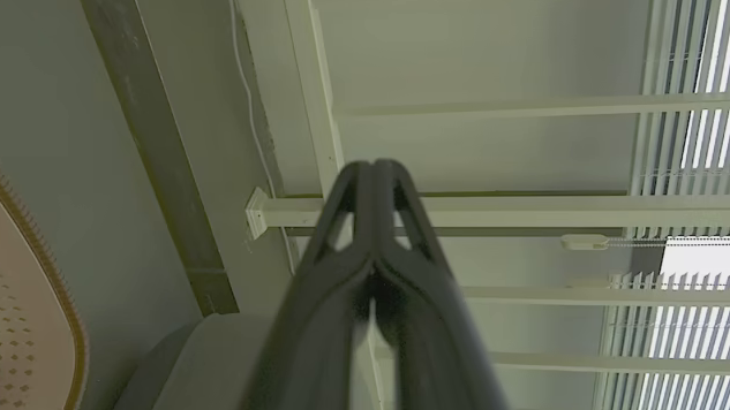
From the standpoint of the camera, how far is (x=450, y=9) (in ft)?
3.24

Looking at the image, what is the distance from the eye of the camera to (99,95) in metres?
0.71

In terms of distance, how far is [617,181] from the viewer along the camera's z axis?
44.41 inches

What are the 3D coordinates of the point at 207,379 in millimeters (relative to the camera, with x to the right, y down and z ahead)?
(-189, 207, 689)

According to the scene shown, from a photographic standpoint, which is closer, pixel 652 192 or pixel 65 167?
pixel 65 167

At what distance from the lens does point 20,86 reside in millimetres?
580

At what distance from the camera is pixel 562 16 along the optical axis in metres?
0.96

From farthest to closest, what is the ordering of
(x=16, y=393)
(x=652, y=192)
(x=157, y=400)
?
(x=652, y=192) → (x=157, y=400) → (x=16, y=393)

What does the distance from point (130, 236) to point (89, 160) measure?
13.9 centimetres

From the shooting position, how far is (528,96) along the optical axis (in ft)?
3.48

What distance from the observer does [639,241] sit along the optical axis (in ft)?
3.49

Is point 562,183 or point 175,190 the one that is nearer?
point 175,190

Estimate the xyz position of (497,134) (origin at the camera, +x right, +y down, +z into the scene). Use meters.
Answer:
(0.262, -0.143, 1.112)

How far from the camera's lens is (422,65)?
3.475ft

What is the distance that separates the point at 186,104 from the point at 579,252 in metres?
0.85

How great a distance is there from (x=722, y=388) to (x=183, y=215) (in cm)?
114.2

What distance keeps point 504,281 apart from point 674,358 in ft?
1.19

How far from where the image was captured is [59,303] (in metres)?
0.47

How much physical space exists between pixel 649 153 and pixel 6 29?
94.5 centimetres

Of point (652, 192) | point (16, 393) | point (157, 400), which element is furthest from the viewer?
point (652, 192)

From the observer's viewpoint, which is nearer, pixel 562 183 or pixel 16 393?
pixel 16 393

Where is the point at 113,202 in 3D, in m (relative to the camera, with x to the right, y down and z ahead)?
(-0.338, -0.005, 0.748)

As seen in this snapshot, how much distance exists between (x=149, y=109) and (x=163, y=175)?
11.1 centimetres
